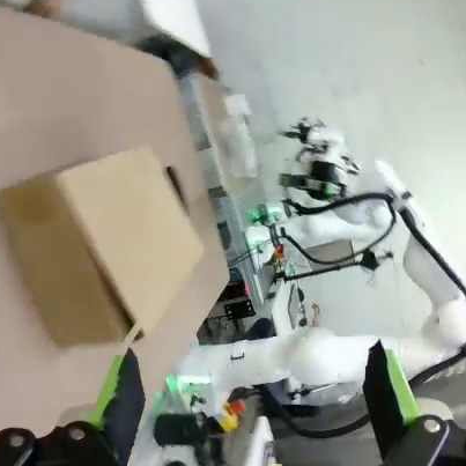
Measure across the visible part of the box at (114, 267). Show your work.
Physical size ≈ 17.2 cm
Endpoints: (74, 166), (138, 325)
Apparent size = √((138 − 74)² + (325 − 166)²) = 171 px
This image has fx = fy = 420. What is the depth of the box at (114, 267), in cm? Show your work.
Depth = focal length × physical size ÷ apparent size = 420 × 17.2 ÷ 171 = 42.2 cm
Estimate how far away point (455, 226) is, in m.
3.27
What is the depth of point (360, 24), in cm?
294.2
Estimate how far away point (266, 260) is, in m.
2.02
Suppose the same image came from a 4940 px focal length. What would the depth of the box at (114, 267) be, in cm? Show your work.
Depth = focal length × physical size ÷ apparent size = 4940 × 17.2 ÷ 171 = 496.9 cm
